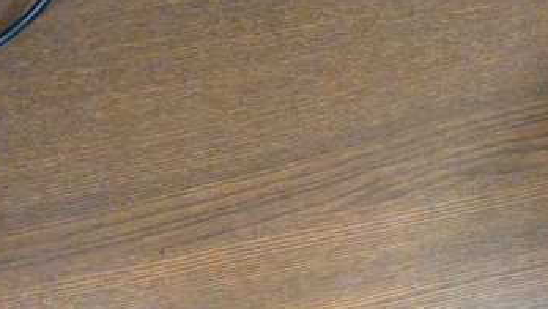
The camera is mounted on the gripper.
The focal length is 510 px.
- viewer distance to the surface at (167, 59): 324 millimetres.
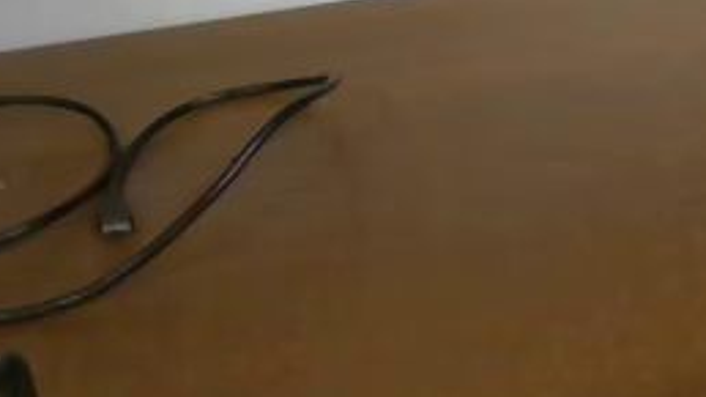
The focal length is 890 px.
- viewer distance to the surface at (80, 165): 493 millimetres.
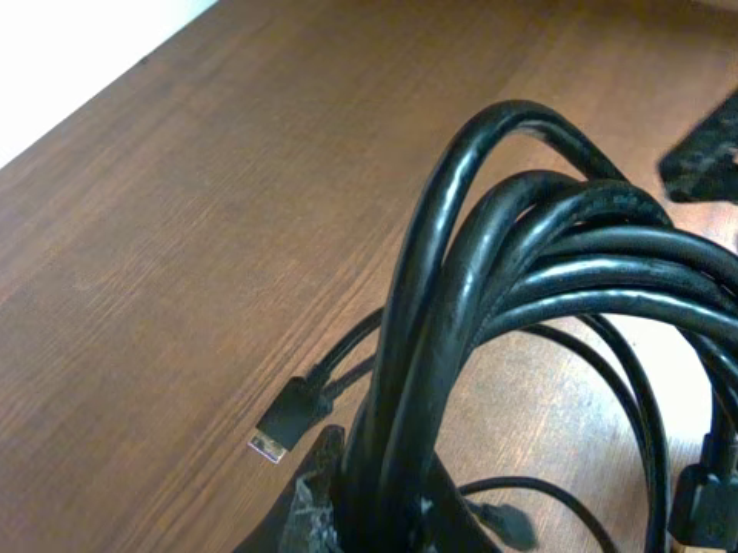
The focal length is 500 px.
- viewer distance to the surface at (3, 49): 503 millimetres.
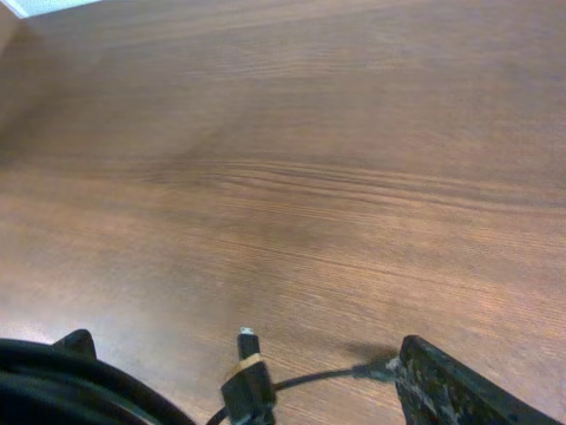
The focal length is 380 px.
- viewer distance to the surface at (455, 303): 327 millimetres.
